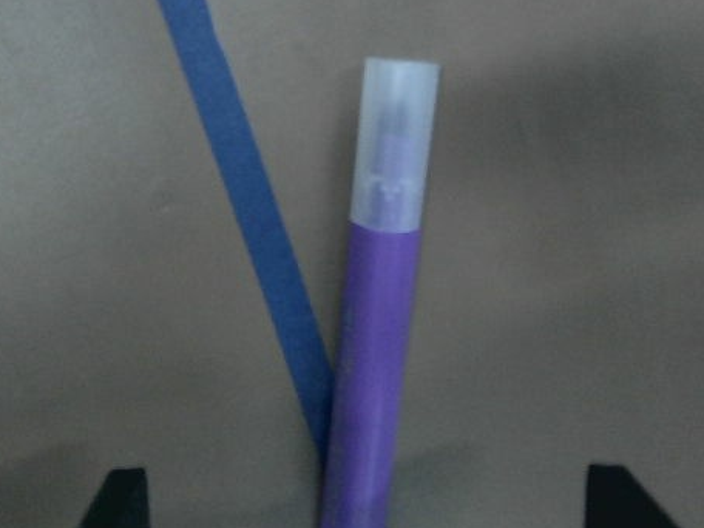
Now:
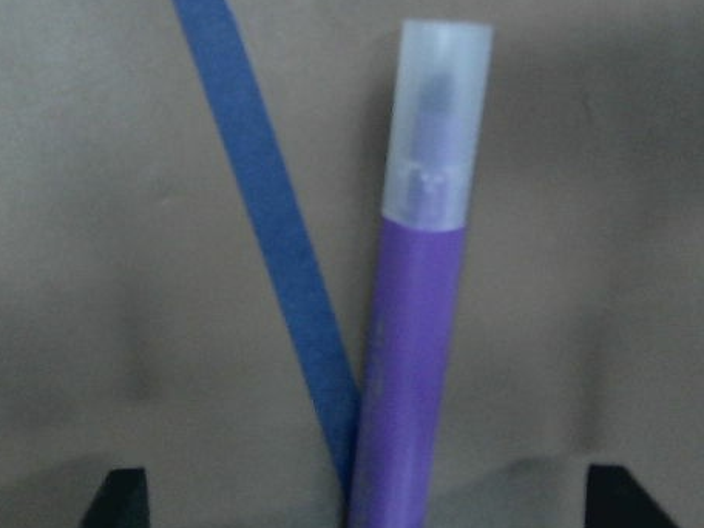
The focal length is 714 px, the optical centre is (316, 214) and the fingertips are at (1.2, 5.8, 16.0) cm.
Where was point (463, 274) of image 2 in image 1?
[421, 270]
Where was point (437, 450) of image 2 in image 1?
[401, 425]
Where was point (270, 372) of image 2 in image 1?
[256, 357]
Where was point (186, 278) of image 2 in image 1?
[182, 276]
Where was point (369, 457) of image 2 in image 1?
[343, 430]
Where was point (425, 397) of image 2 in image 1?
[390, 377]
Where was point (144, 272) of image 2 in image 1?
[146, 271]
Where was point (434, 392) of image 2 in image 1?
[398, 373]
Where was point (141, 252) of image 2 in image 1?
[144, 253]
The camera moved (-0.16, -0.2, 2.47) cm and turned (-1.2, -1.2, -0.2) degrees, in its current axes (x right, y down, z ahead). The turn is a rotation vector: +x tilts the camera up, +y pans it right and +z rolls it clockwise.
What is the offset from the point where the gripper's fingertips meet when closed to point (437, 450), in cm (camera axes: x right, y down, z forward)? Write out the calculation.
In image 1: (401, 425)
Lens distortion: small
With the camera's turn undone = (401, 425) rotated by (1.2, 1.2, 0.2) degrees = (415, 410)
Shift in y = 410 - 450 = -40 px
Pixels from centre = 410 - 214 = 196 px
Depth = (focal length × move down - pixels from centre × move ahead) / shift = (714 × (-0.2) - 196 × 2.47) / (-40) = (-142.8 - 484.12) / (-40) = -626.92 / (-40) = 15.7 cm
Right of the camera = (x - centre x) × depth / focal length = (437 - 316) × 15.7 / 714 = 2.7 cm
Down from the camera = (y - centre y) × depth / focal length = (450 - 214) × 15.7 / 714 = 5.2 cm
Offset = (right, down, depth) - fingertips = (2.7, 5.2, 15.7) - (1.2, 5.8, 16.0) = (1.5, -0.6, -0.3) cm
If I closed now, would that point be between the fingertips? yes
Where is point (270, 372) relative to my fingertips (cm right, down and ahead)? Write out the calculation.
In image 1: (256, 357)
Lens distortion: small
With the camera's turn undone = (256, 357) rotated by (1.2, 1.2, 0.2) degrees = (271, 341)
Shift in y = 341 - 372 = -31 px
Pixels from centre = 341 - 214 = 127 px
Depth = (focal length × move down - pixels from centre × move ahead) / shift = (714 × (-0.2) - 127 × 2.47) / (-31) = (-142.8 - 313.69) / (-31) = -456.49 / (-31) = 14.7 cm
Right of the camera = (x - centre x) × depth / focal length = (270 - 316) × 14.7 / 714 = -0.9 cm
Down from the camera = (y - centre y) × depth / focal length = (372 - 214) × 14.7 / 714 = 3.3 cm
Offset = (right, down, depth) - fingertips = (-0.9, 3.3, 14.7) - (1.2, 5.8, 16.0) = (-2.1, -2.5, -1.3) cm
If I closed now, would that point be between the fingertips? no
